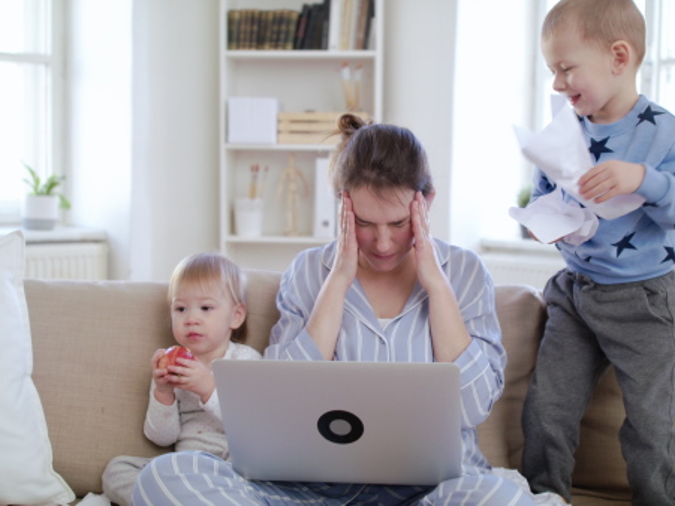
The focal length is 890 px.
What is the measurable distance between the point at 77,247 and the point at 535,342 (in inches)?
106

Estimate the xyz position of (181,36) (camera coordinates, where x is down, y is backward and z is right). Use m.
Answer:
(-1.00, -4.11, -0.72)

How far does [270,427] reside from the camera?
4.25ft

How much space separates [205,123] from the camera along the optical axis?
166 inches

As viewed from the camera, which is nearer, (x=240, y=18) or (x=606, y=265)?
(x=606, y=265)

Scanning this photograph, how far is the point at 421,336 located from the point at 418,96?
260cm

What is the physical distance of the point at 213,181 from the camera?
14.0ft

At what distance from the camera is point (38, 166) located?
4.24 metres

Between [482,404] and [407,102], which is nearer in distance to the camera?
[482,404]

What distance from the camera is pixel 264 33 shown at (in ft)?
13.3

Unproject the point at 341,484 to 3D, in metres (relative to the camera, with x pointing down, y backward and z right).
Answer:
(0.37, -1.44, 0.01)

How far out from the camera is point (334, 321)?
1514mm

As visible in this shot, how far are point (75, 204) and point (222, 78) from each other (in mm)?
938

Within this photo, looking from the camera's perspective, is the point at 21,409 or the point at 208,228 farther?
the point at 208,228

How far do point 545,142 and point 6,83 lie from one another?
3.30 m

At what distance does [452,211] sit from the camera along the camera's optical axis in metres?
3.90

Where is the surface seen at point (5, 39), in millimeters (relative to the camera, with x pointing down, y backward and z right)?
(-974, -4096, -1517)

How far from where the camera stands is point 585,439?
1.75 meters

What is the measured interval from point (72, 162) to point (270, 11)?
1179 millimetres

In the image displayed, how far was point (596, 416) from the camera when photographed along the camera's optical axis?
1.75 m

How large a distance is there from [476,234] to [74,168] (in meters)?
1.92
